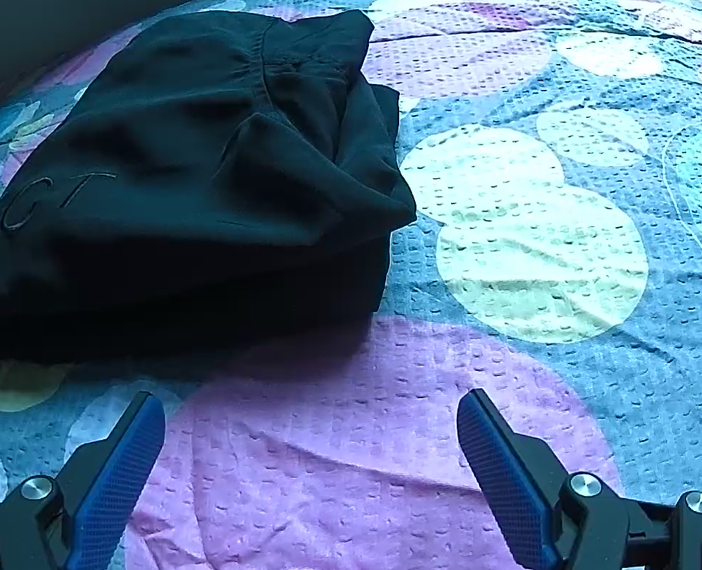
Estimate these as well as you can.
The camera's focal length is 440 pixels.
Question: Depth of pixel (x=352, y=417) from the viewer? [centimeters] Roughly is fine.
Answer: That's 17 cm.

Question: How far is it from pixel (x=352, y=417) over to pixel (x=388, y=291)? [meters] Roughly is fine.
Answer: The distance is about 0.06 m.

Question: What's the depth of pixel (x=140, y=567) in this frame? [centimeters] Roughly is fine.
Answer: 13 cm.

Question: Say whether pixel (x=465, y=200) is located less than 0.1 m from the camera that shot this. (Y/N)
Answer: N

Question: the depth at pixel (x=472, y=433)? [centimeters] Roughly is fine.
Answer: Depth: 11 cm.

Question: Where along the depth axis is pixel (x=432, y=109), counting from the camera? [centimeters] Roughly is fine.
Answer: 29 cm from the camera.

